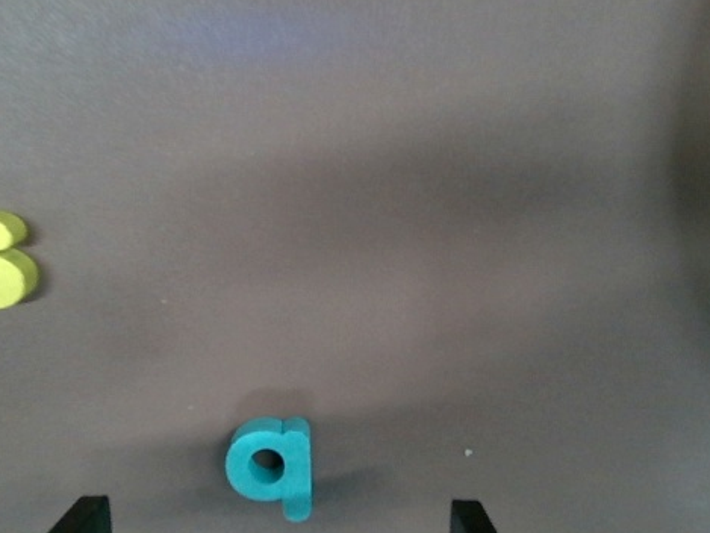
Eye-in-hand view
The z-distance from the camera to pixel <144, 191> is 15 centimeters.
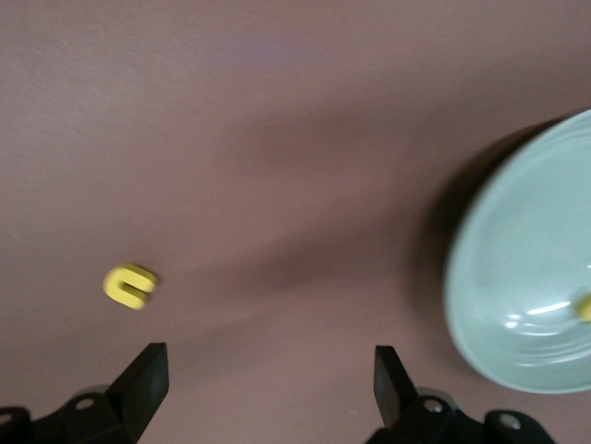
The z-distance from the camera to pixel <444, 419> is 10 centimeters.
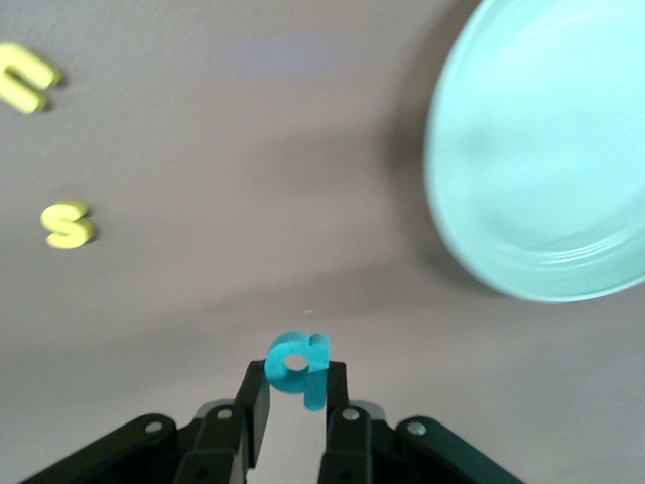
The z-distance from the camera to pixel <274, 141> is 21 centimeters.
